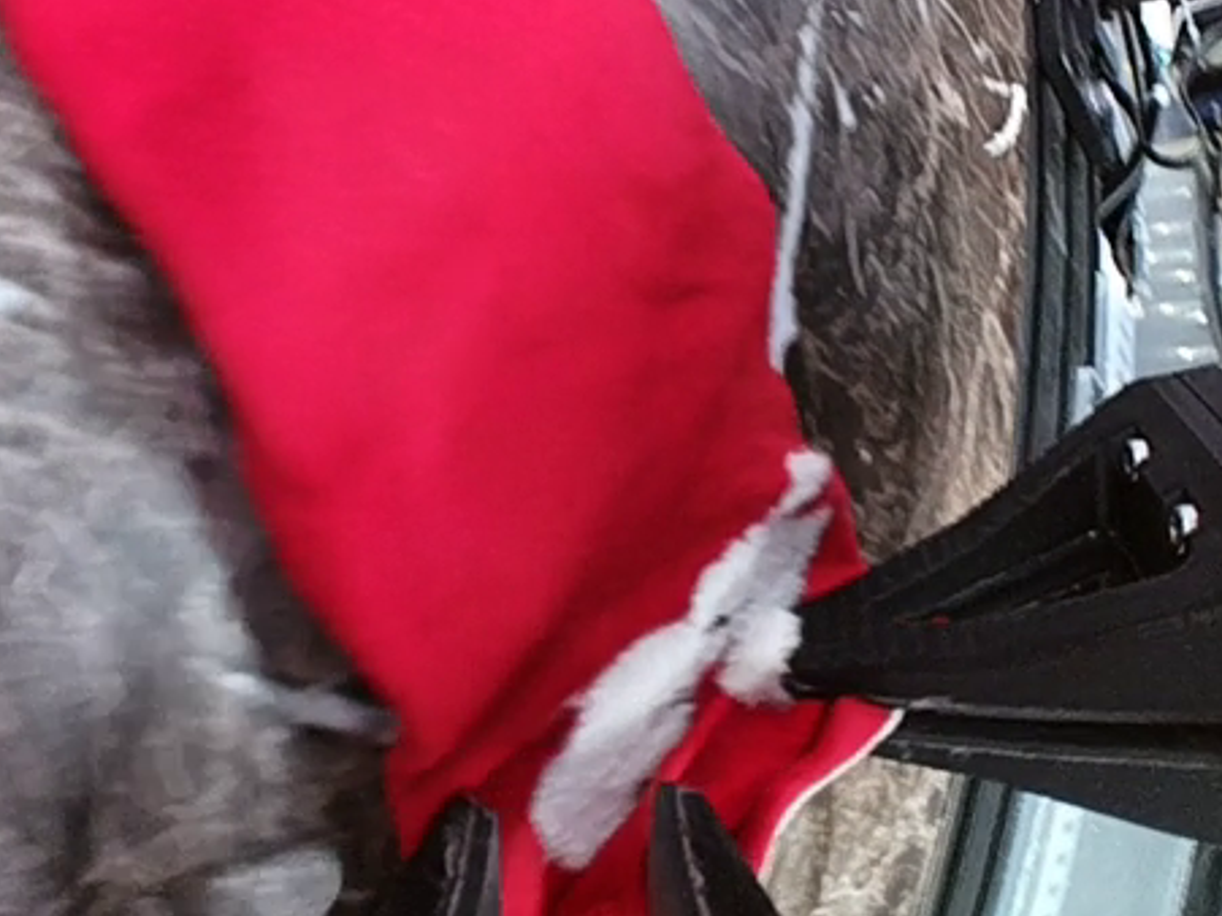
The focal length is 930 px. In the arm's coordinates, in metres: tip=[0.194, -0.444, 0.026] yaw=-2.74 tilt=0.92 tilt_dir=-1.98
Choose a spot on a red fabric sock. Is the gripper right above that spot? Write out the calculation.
Red fabric sock: pixel (391, 112)
Going straight down, the gripper lands at: (501, 800)
Offset right in the picture ≈ -0.019 m
Offset up in the picture ≈ 0.075 m
Picture right, in the arm's axes = (cos(yaw), sin(yaw)) = (cos(-2.74), sin(-2.74)) = (-0.920, -0.391)
Picture up, in the arm's axes = (-sin(yaw), cos(yaw)) = (0.391, -0.920)
Move = offset right * picture right + offset up * picture up = -0.019 * (-0.920, -0.391) + 0.075 * (0.391, -0.920) = (0.047, -0.062) m
New position = tip + move = (0.194, -0.444) + (0.047, -0.062) = (0.241, -0.506) m
Distance to move = sqrt(0.047^2 + (-0.062)^2) = 0.078 m
Lined up (within 0.02 m)? 0.078 >= 0.02, so no
